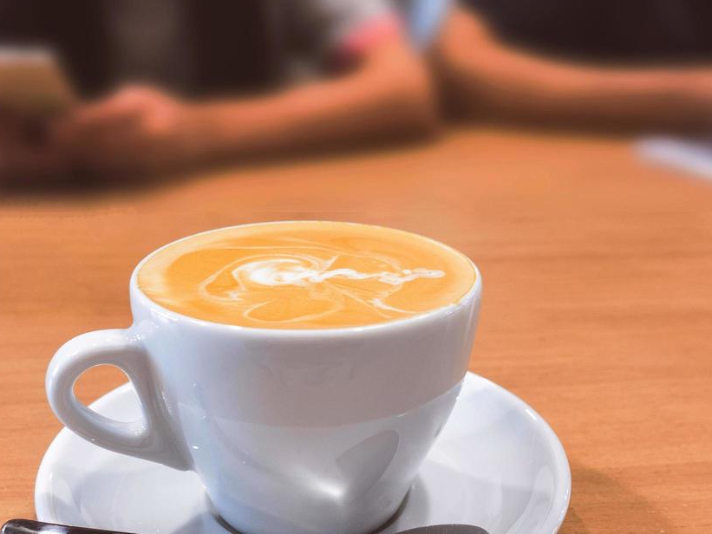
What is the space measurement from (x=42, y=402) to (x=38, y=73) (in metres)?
0.67

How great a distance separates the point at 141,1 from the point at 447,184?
46.1 inches

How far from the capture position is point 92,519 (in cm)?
33

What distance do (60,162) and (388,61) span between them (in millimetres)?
623

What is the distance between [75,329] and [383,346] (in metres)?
0.32

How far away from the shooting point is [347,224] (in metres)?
0.42

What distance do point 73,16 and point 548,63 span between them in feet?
3.27

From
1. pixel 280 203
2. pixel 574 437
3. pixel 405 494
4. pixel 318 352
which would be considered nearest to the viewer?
pixel 318 352

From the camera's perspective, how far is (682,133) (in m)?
1.37

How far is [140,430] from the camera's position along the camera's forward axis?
0.35 meters

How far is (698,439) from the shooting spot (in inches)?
17.1

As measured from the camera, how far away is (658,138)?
1285mm

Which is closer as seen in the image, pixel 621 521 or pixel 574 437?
pixel 621 521

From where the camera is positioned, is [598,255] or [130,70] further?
[130,70]

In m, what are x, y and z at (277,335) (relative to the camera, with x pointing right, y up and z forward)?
(-0.03, -0.02, 0.29)

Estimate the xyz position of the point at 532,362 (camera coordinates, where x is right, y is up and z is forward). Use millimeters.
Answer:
(108, -59, 516)

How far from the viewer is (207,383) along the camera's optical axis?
1.02 feet

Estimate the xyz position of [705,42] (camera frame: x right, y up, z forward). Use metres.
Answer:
(0.88, 0.56, 2.11)

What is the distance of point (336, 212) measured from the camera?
86 cm

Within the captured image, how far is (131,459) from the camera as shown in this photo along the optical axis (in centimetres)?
38

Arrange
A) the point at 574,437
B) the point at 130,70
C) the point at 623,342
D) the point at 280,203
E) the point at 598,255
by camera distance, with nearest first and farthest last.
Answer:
the point at 574,437 → the point at 623,342 → the point at 598,255 → the point at 280,203 → the point at 130,70

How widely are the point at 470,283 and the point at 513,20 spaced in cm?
164

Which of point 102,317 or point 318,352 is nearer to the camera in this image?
point 318,352
